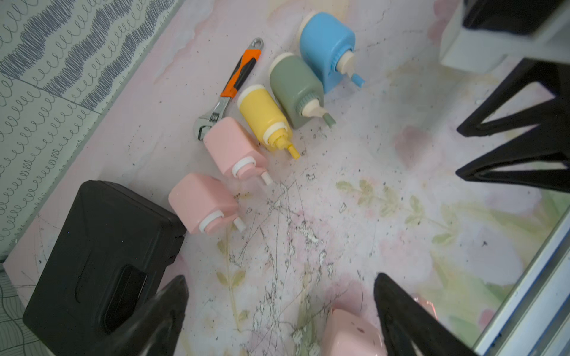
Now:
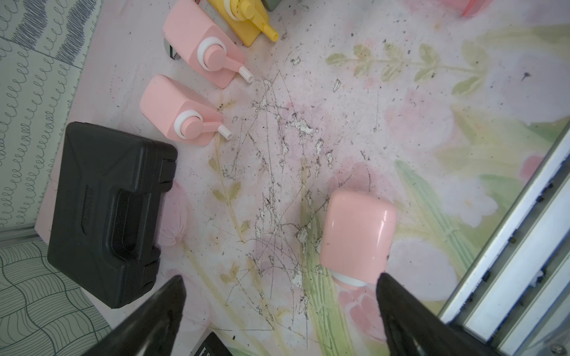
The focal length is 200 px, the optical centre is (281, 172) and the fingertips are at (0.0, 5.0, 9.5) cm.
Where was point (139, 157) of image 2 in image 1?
[155, 239]
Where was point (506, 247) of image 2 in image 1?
out of view
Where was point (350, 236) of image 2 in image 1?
out of view
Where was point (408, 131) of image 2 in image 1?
[397, 264]
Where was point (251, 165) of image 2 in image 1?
[258, 257]
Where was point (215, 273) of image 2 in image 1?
out of view
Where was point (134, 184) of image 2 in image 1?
[144, 264]
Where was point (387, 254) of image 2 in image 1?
out of view
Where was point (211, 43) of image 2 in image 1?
[247, 162]
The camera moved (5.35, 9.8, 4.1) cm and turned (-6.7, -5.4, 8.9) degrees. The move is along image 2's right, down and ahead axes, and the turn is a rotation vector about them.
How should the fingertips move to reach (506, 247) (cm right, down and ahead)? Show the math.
Match in image 1: out of view, so can't triangulate
Depth ≈ 18.9 cm
Right of the camera ≈ 21.4 cm
Down from the camera ≈ 6.6 cm
Offset = (right, down, depth) - fingertips = (21.4, 6.6, 18.9) - (0.0, 5.0, 9.5) = (21.4, 1.6, 9.4) cm
If I closed now, would that point be between the fingertips? no
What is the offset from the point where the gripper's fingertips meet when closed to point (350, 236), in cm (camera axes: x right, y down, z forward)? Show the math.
Match in image 1: out of view, so can't triangulate
Depth ≈ 16.1 cm
Right of the camera ≈ 5.5 cm
Down from the camera ≈ 4.8 cm
Offset = (right, down, depth) - fingertips = (5.5, 4.8, 16.1) - (0.0, 5.0, 9.5) = (5.5, -0.2, 6.6) cm
If I closed now, would that point be between the fingertips? no
